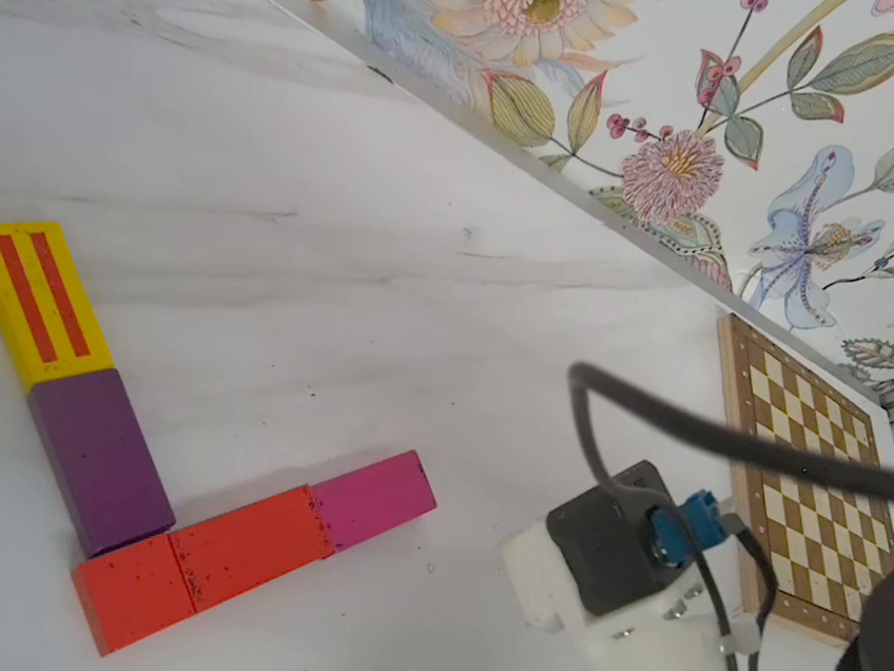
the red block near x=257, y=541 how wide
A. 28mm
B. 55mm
A
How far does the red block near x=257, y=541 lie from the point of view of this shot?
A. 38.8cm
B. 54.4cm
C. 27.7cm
C
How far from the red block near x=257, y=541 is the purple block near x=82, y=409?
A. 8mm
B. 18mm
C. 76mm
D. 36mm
C
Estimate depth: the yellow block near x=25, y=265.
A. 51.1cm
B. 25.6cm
B
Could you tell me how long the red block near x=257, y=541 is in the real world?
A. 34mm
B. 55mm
B
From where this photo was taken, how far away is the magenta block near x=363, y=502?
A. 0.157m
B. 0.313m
B
